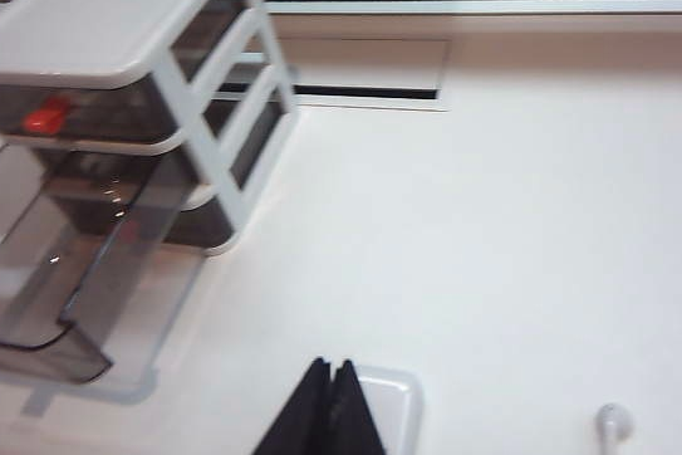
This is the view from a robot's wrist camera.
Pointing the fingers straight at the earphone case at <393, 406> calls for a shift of 0 inches to the right and 8 inches down.
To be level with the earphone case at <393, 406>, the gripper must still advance 5 inches.
